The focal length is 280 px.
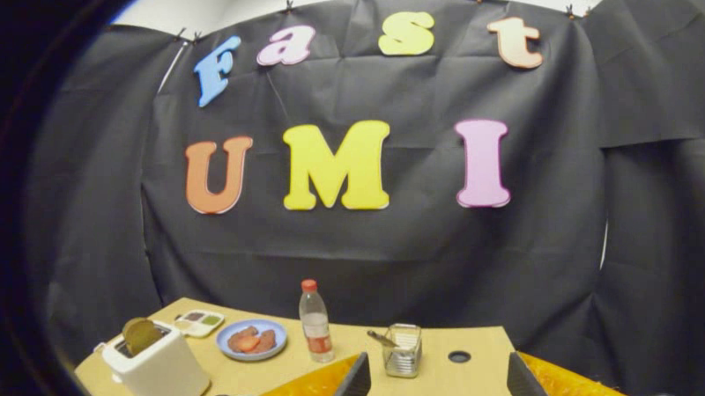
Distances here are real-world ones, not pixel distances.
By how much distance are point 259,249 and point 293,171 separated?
33.0cm

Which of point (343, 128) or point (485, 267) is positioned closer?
point (485, 267)

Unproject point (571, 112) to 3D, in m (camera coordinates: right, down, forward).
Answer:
(0.678, -0.364, 0.692)

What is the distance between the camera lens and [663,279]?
13.50 inches

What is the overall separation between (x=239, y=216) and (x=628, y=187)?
4.214 feet

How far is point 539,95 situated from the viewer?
0.72 m

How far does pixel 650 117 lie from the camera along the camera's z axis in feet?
1.33

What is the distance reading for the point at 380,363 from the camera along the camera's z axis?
55.1cm

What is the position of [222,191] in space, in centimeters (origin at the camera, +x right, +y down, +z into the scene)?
(-50.5, -4.4, 99.9)

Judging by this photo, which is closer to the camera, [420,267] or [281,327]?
[281,327]

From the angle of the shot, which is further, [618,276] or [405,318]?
[405,318]

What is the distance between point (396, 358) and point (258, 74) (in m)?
1.17

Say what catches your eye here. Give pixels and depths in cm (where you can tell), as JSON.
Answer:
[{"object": "bottle", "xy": [315, 333], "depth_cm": 56.9}, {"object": "small clear holder", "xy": [403, 350]}, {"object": "blue plate", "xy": [251, 341], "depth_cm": 63.0}, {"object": "white toaster", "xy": [158, 370]}, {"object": "small palette-like dish", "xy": [198, 322]}]

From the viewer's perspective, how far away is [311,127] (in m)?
0.94

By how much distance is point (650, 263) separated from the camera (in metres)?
0.40

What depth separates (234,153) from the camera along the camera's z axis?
996mm

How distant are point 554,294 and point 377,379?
0.66 m

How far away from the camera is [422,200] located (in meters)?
0.85
